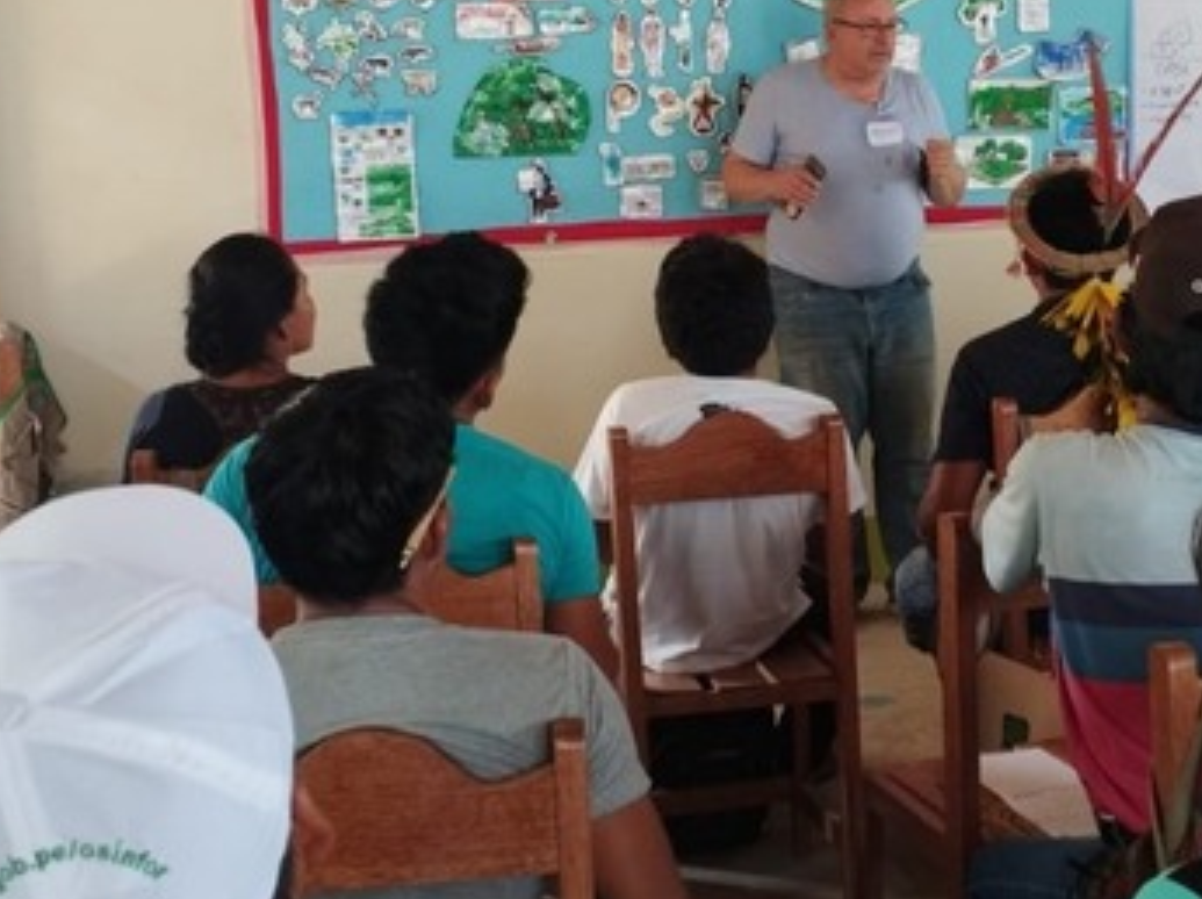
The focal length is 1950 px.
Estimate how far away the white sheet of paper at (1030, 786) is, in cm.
258.8
